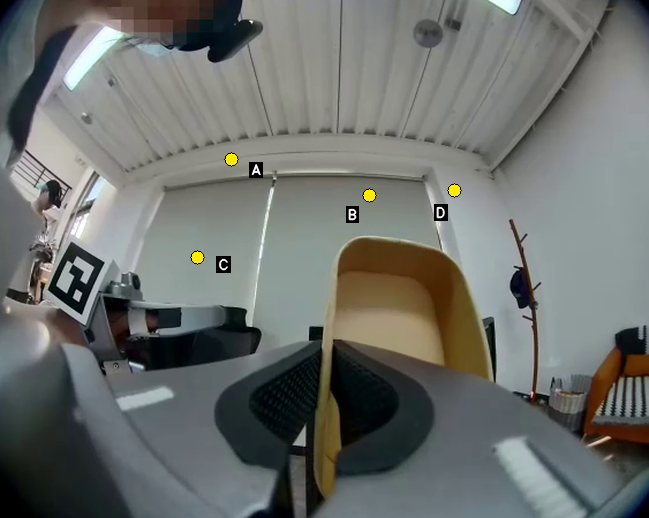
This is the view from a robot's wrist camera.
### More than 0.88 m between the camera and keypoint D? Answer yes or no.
yes

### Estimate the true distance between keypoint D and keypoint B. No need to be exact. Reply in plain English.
Keypoint D and keypoint B are 0.9 m apart.

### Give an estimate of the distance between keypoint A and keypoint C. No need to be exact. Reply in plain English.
The distance separating keypoint A and keypoint C is roughly 1.1 m.

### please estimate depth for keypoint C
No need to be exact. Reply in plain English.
Along the camera's viewing axis, keypoint C is 1.5 m out.

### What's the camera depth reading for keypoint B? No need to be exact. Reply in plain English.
The z-distance from the camera to keypoint B is 1.7 m.

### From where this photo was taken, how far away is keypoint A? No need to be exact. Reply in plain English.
The distance between the lens and keypoint A is 1.6 m.

